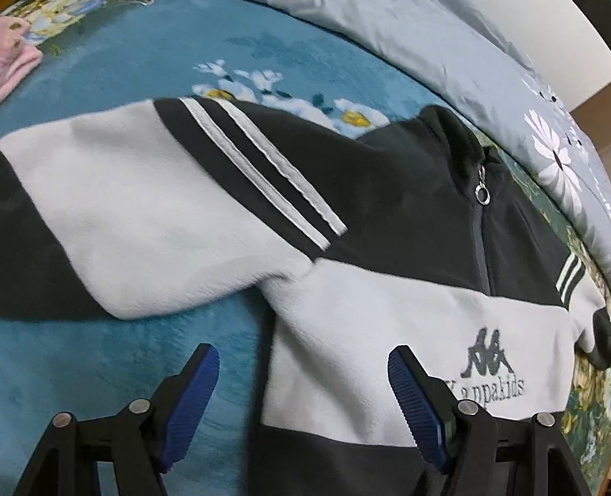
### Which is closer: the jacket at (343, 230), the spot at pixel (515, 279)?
The jacket at (343, 230)

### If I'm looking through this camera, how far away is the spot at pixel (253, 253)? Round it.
7 in

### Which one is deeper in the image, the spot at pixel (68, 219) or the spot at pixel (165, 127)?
The spot at pixel (165, 127)

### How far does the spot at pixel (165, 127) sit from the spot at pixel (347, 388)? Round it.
9 in

